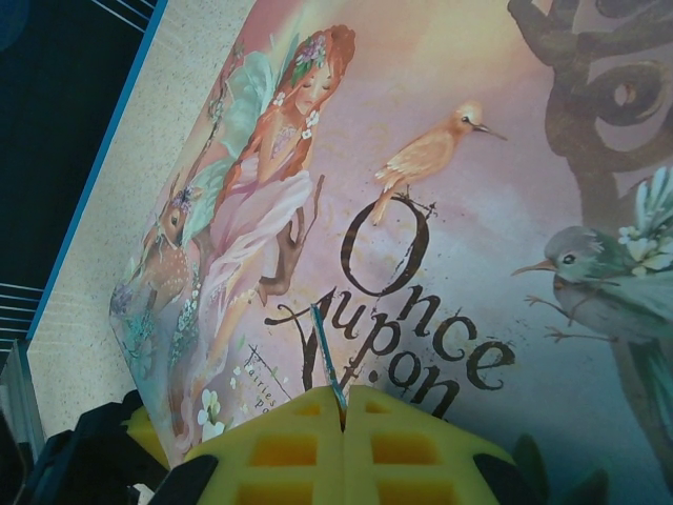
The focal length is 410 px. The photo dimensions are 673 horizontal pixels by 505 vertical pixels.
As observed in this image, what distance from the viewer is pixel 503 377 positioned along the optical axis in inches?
3.06

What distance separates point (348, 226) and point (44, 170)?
654 millimetres

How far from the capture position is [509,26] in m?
0.096

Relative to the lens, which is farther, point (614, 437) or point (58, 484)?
point (58, 484)

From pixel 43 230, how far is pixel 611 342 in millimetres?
741

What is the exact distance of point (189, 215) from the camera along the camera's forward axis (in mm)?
175

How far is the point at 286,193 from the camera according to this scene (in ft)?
0.440

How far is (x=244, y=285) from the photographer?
0.138m

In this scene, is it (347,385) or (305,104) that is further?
(305,104)

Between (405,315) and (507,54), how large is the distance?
2.56 inches

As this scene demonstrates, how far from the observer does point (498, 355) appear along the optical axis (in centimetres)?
7.9

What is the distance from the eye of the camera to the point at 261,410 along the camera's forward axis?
0.123 m

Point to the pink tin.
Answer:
[452,158]

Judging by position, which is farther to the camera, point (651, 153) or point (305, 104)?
point (305, 104)

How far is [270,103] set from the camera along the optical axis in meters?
0.153

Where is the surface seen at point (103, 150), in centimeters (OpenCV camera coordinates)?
(-34.0, -15.3, 59.1)

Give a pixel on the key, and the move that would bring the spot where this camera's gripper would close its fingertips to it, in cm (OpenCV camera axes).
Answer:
(327, 352), offset (-0.4, -0.9, 1.6)

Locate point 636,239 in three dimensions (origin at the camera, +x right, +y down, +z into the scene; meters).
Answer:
(0.051, -0.003, 0.070)

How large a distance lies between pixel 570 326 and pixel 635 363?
11 mm
